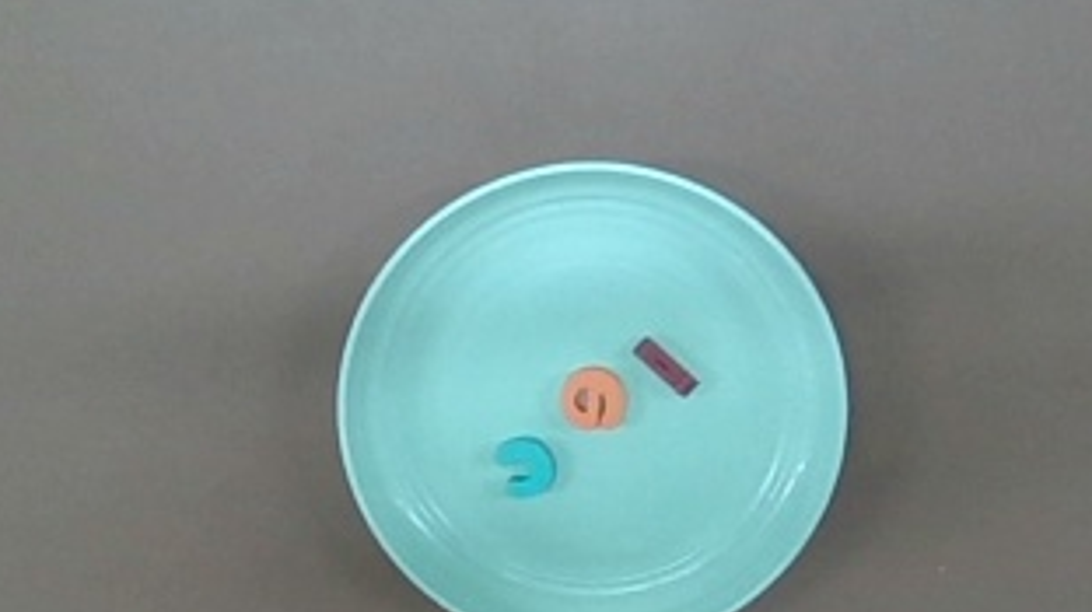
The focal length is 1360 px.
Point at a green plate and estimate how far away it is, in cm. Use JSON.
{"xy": [530, 281], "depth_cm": 53.2}
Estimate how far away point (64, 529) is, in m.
0.575
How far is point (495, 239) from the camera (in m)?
0.524
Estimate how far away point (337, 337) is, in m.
0.548
